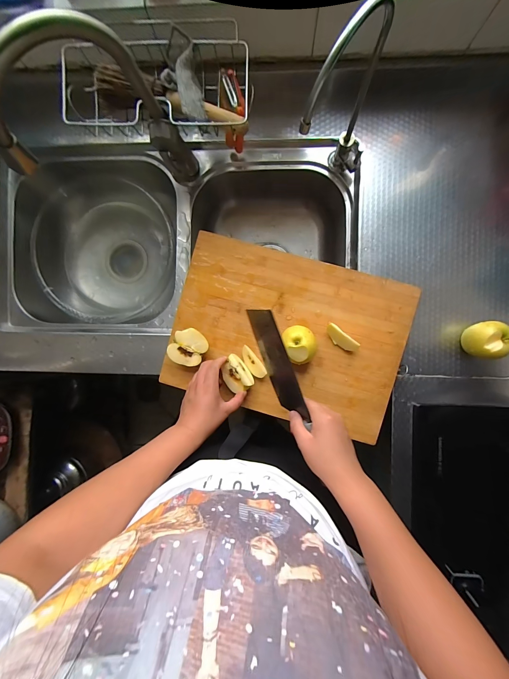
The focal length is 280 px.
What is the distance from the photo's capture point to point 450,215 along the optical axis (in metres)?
0.512

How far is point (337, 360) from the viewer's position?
50.9cm

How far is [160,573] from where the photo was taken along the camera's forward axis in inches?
6.97

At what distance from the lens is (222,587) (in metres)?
0.181

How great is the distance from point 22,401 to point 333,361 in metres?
0.733

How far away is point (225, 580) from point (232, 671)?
3.9 centimetres

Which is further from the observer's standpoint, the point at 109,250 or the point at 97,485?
the point at 109,250

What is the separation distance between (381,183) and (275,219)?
0.236m

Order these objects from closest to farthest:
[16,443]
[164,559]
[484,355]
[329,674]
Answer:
[329,674] < [164,559] < [484,355] < [16,443]

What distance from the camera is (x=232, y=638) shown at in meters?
0.163

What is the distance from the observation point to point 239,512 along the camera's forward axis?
0.829 feet

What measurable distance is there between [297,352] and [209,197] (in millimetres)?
380

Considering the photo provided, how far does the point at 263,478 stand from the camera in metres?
0.319

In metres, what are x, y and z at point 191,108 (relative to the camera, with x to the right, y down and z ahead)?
(-0.089, -0.329, 0.400)

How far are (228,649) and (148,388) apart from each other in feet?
4.498

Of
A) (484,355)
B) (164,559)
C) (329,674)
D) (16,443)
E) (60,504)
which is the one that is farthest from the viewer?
(16,443)

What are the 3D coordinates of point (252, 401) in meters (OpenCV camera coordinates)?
(-0.005, 0.114, 0.518)

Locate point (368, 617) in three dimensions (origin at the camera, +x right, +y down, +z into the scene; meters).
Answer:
(0.071, 0.173, 0.175)

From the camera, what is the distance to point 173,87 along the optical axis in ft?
1.318

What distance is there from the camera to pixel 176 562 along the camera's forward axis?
0.608 ft

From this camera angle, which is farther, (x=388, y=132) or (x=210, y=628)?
(x=388, y=132)

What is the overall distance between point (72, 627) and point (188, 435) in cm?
27.3
